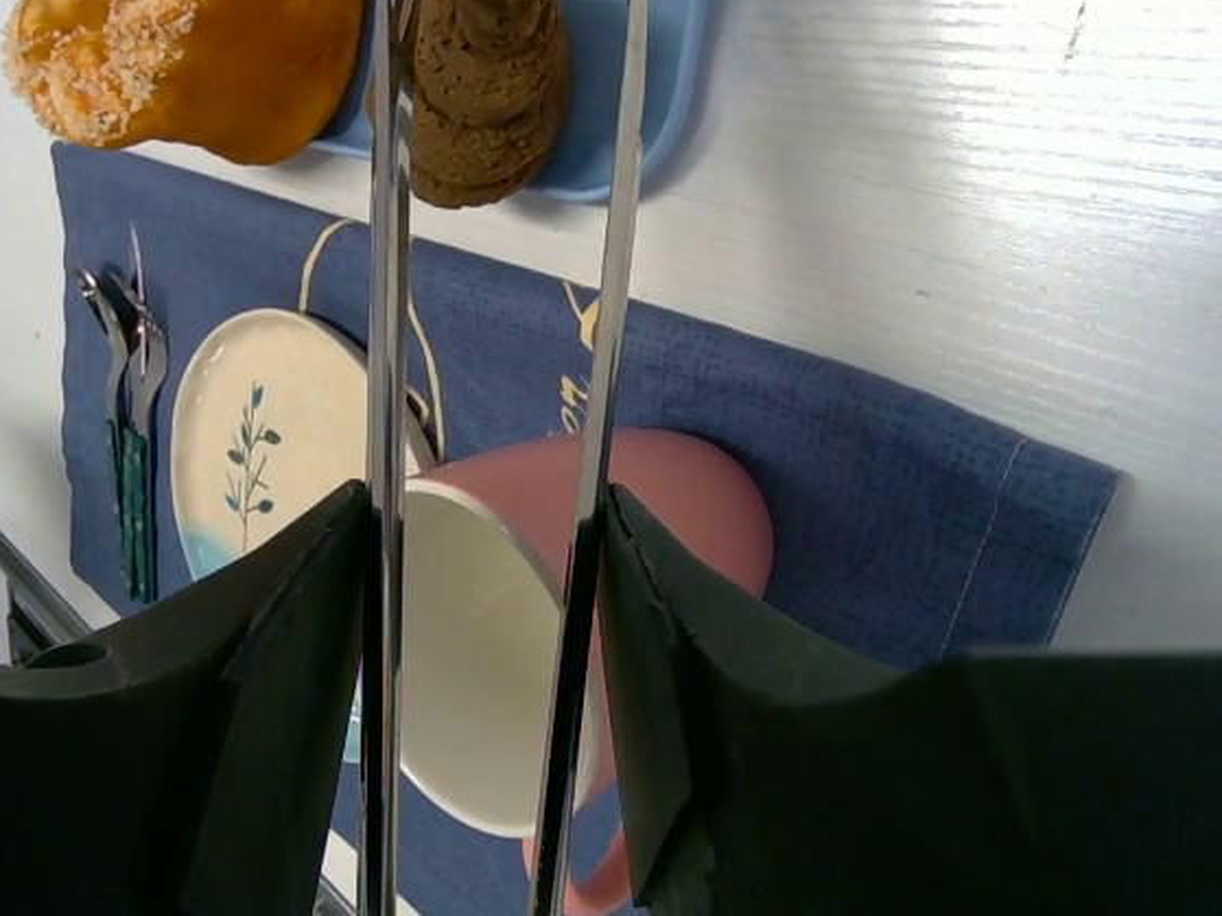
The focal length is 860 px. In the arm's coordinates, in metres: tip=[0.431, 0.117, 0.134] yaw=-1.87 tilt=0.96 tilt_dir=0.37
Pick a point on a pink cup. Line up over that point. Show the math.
Pink cup: at (490, 521)
Spot straight below the gripper: (774, 410)
Offset right in the image: about -0.015 m
Offset up in the image: about -0.011 m
Image right, in the arm's axes = (cos(yaw), sin(yaw)) = (cos(-1.87), sin(-1.87)) = (-0.295, -0.956)
Image up, in the arm's axes = (-sin(yaw), cos(yaw)) = (0.956, -0.295)
Move = offset right * image right + offset up * image up = -0.015 * (-0.295, -0.956) + (-0.011) * (0.956, -0.295) = (-0.006, 0.018) m
Goal = tip + move = (0.431, 0.117) + (-0.006, 0.018) = (0.425, 0.135) m
Distance to move = sqrt((-0.006)^2 + 0.018^2) = 0.019 m
Lined up to begin with (within 0.02 m)? 0.019 < 0.02, so yes
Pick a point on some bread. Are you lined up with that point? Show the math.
Bread: at (189, 9)
Spot straight below the gripper: (774, 410)
Offset right in the image: about -0.161 m
Offset up in the image: about 0.114 m
Image right, in the arm's axes = (cos(yaw), sin(yaw)) = (cos(-1.87), sin(-1.87)) = (-0.295, -0.956)
Image up, in the arm's axes = (-sin(yaw), cos(yaw)) = (0.956, -0.295)
Move = offset right * image right + offset up * image up = -0.161 * (-0.295, -0.956) + 0.114 * (0.956, -0.295) = (0.156, 0.120) m
Goal = tip + move = (0.431, 0.117) + (0.156, 0.120) = (0.587, 0.237) m
Distance to move = sqrt(0.156^2 + 0.120^2) = 0.197 m
Lined up (within 0.02 m)? 0.197 >= 0.02, so no
